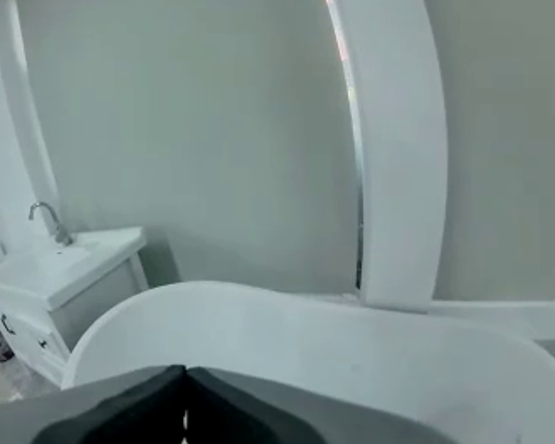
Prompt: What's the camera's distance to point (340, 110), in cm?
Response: ~85.0 cm

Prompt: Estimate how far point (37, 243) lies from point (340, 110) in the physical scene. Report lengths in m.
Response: ~1.776 m

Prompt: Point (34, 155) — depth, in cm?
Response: ~104.7 cm

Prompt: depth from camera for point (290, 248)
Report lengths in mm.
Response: ~1034 mm

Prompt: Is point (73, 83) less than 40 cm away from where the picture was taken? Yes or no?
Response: no

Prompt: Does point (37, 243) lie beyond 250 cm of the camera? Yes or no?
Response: no

